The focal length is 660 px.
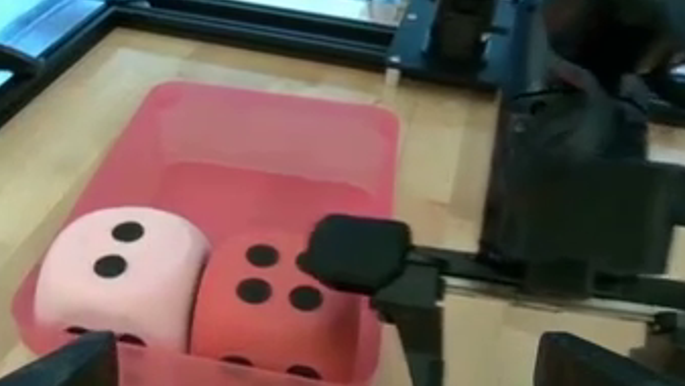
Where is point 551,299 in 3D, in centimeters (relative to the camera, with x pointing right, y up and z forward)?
(7.5, -3.9, 24.7)

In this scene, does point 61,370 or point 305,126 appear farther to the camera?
point 305,126

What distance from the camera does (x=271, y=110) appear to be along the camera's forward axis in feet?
1.643

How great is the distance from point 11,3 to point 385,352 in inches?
109.66

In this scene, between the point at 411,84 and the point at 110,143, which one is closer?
the point at 110,143

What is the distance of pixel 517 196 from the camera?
8.88 inches

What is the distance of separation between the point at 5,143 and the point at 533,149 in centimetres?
44.1

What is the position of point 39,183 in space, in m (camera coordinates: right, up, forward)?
(-0.229, 0.008, 0.476)

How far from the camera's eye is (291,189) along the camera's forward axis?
0.505m

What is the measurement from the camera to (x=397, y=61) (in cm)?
65.4

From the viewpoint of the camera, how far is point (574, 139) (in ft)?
0.728

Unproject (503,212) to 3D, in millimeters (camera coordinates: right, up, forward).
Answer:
(55, -7, 236)

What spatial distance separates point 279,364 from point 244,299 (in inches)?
1.37

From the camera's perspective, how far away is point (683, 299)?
0.249 metres

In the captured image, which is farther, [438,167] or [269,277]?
[438,167]

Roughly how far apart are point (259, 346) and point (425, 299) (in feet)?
0.316

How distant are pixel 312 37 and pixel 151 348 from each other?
18.20 inches

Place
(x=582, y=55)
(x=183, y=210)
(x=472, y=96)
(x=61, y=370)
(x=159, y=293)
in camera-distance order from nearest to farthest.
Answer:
(x=61, y=370)
(x=582, y=55)
(x=159, y=293)
(x=183, y=210)
(x=472, y=96)

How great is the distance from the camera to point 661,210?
20.3 centimetres

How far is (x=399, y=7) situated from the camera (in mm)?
766

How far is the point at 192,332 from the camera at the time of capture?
0.308 meters

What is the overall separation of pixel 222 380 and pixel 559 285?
0.156 meters

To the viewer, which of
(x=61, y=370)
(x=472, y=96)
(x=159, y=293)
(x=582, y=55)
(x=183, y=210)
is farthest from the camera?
(x=472, y=96)
